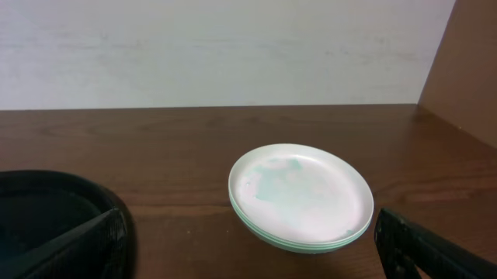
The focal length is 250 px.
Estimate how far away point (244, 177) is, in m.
0.35
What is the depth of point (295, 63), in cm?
60.3
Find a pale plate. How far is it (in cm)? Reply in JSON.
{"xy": [300, 194], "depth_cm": 34.5}
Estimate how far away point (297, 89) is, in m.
0.63
